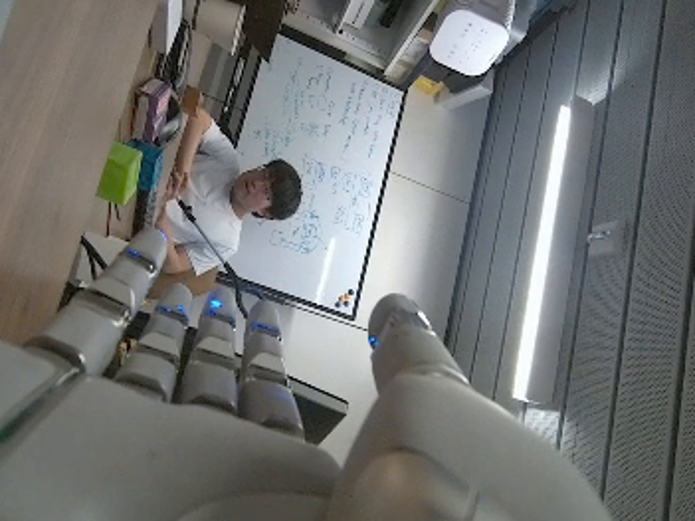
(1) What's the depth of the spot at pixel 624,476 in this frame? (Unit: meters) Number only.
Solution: 1.49
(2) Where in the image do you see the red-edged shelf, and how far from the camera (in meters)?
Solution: no red-edged shelf in view
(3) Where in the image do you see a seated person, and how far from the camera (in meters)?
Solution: 236,205, 1.80 metres
